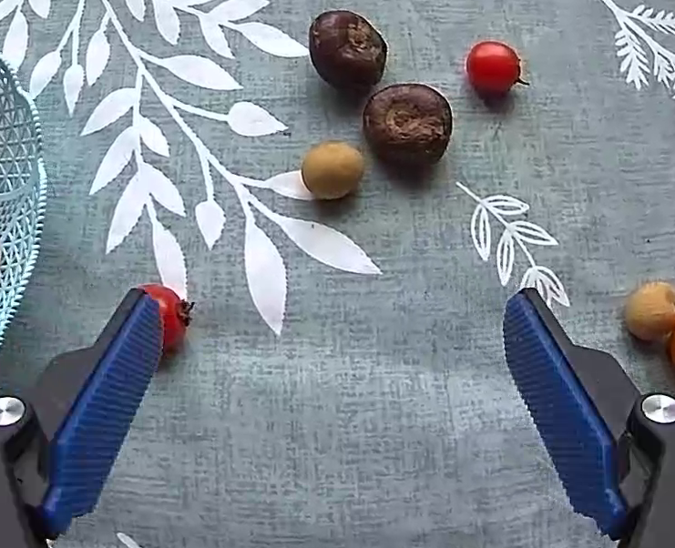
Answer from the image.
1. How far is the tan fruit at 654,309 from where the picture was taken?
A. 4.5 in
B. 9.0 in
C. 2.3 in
B.
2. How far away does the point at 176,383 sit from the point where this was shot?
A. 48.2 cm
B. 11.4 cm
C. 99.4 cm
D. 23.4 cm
D.
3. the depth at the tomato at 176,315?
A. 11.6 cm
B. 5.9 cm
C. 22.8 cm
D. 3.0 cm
C.
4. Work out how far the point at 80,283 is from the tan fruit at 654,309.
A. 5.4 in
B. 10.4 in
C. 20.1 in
B.
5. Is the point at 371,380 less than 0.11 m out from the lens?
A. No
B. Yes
A.
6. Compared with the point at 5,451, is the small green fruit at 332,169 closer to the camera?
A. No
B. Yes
A.
